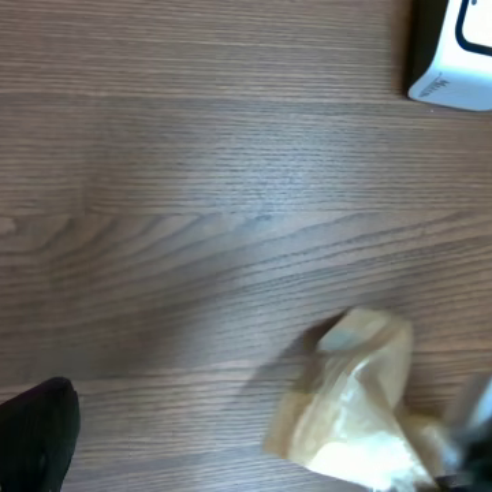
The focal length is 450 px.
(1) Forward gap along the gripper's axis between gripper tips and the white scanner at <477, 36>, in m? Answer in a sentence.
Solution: Ignoring sideways offset, the white scanner at <477, 36> is ahead of the fingertips along the gripper's axis by 0.289 meters.
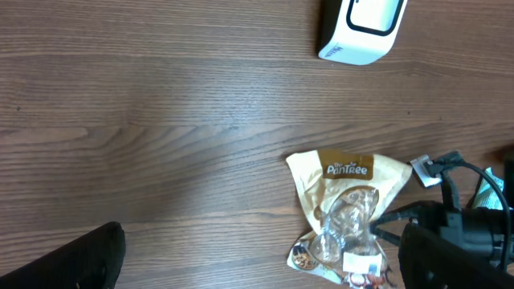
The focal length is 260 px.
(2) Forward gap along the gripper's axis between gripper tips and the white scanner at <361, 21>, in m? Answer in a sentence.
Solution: Ignoring sideways offset, the white scanner at <361, 21> is ahead of the fingertips along the gripper's axis by 0.290 meters.
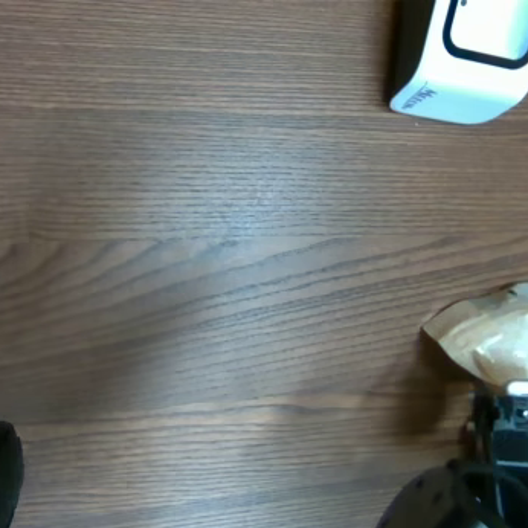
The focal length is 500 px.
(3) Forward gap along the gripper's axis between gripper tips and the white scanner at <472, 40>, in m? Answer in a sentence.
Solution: Ignoring sideways offset, the white scanner at <472, 40> is ahead of the fingertips along the gripper's axis by 0.290 meters.
